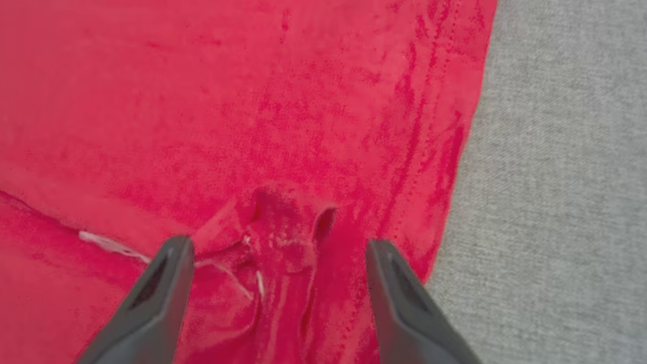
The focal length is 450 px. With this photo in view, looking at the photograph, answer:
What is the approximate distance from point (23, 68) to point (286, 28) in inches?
4.12

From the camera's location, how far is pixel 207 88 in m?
0.158

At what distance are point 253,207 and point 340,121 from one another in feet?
0.131

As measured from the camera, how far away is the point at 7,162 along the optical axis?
142 mm

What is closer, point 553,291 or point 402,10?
point 553,291

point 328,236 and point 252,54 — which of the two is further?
point 252,54

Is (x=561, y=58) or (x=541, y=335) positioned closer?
(x=541, y=335)

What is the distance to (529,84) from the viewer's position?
0.155 m

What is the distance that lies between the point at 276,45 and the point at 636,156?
0.118 m

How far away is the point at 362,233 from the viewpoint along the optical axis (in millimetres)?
128

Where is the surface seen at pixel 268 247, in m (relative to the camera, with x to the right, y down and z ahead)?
(-0.015, 0.018, 0.124)

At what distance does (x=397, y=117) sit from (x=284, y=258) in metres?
0.057

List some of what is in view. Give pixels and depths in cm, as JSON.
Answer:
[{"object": "garment", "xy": [44, 66], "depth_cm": 16.4}]

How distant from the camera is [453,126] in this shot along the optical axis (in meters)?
0.142

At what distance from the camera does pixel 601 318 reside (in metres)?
0.119

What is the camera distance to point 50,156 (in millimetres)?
144

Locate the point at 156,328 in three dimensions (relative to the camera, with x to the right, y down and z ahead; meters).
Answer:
(-0.030, 0.027, 0.077)

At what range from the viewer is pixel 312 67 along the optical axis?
158 mm
